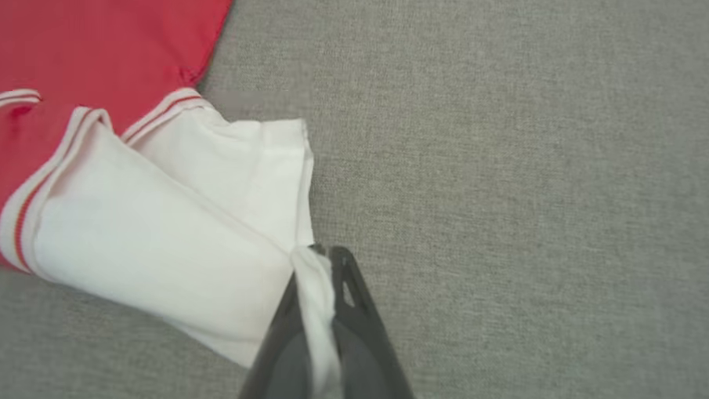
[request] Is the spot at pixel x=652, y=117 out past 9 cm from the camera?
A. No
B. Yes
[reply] B.
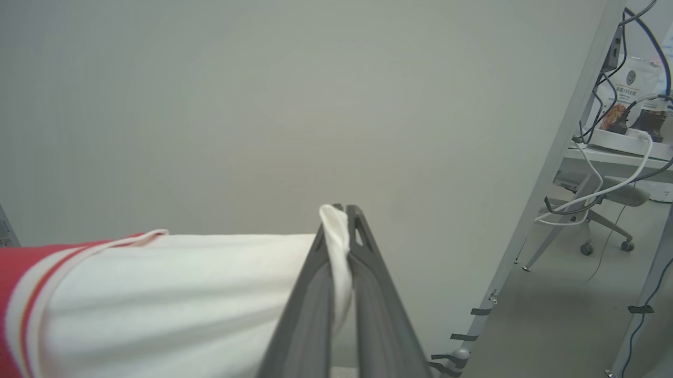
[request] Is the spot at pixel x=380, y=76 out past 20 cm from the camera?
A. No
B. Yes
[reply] B.
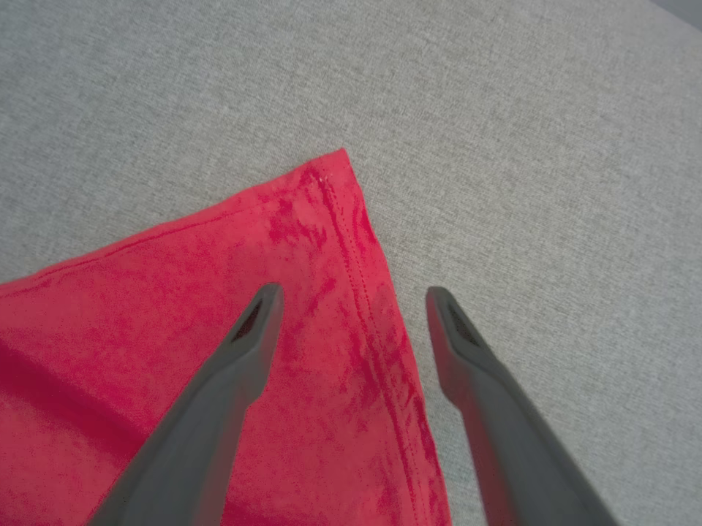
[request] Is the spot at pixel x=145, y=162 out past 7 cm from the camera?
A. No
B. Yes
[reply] B.
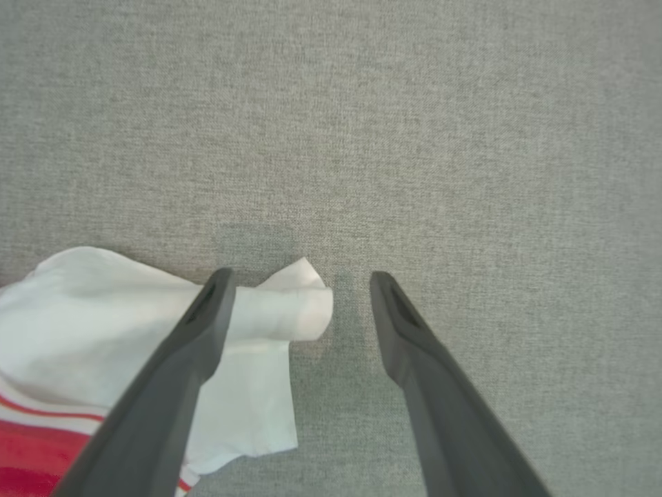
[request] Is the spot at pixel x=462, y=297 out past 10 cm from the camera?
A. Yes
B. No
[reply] A.
